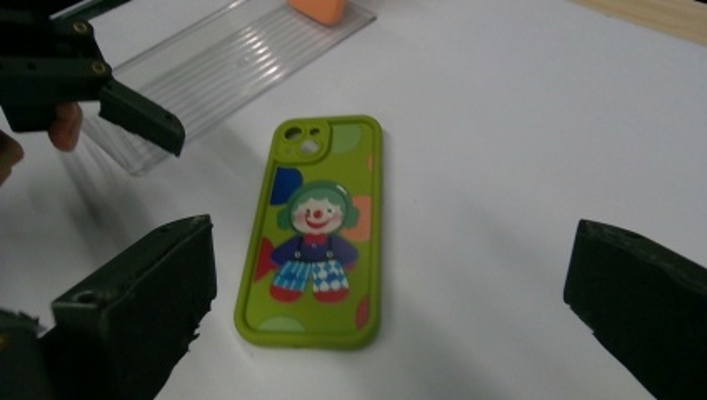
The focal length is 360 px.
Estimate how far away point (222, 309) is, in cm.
20.1
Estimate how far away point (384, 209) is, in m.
0.221
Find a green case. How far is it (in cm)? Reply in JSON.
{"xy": [307, 305], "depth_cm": 18.5}
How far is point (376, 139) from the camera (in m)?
0.235
